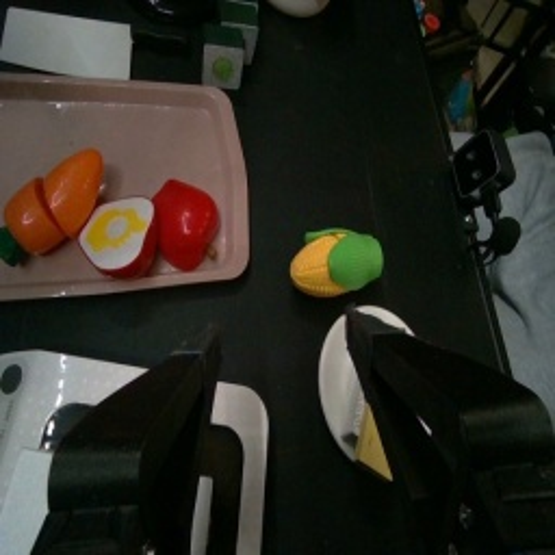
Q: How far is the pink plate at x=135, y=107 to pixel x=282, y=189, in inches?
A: ~6.1in
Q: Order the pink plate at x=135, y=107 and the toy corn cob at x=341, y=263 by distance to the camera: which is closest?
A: The toy corn cob
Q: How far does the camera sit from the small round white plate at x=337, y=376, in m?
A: ~0.287m
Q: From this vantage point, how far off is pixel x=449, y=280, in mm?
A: ~359mm
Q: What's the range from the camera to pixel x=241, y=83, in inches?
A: ~14.6in
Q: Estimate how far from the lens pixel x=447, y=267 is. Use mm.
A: ~363mm
